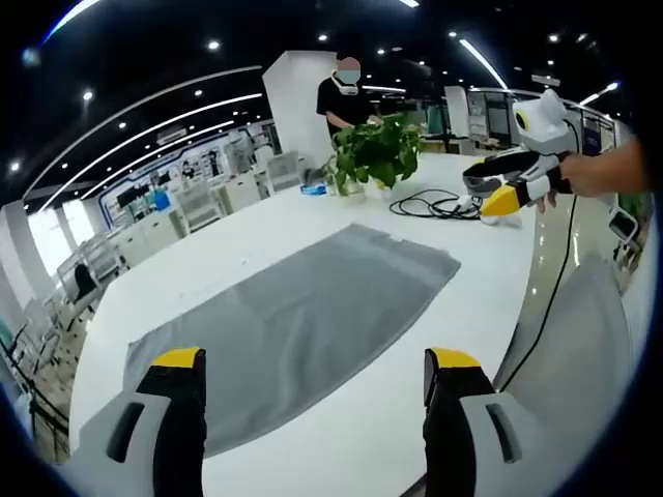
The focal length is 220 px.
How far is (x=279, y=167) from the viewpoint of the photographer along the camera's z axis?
2767 millimetres

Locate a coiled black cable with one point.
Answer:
(433, 205)

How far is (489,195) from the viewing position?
0.564 metres

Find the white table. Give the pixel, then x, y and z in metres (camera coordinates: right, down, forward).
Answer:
(487, 280), at (0.302, 0.050, 0.325)

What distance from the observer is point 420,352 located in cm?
25.6

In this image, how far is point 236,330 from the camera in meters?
0.362

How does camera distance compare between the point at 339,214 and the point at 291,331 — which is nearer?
the point at 291,331

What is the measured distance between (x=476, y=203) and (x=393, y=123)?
14.65 inches

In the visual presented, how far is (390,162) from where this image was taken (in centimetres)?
64.7

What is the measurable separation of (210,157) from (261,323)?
6219mm

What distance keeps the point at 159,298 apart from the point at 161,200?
3.135 meters

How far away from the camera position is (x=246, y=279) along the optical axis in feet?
1.663

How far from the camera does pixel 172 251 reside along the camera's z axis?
2.772 ft

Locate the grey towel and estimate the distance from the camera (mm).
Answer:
(300, 321), 358 mm

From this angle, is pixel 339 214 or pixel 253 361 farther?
pixel 339 214

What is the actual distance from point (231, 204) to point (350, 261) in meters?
2.568

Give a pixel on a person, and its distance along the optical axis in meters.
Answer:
(345, 95), 1.673 meters

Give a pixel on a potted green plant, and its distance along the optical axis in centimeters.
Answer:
[375,153], 65.8 centimeters

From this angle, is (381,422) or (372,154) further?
(372,154)

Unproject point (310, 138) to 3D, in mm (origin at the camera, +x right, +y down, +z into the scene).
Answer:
(-210, -1614, 2789)

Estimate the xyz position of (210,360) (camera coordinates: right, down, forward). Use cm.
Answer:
(-19.5, 18.4, 30.6)

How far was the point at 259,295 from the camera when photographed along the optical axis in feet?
1.449
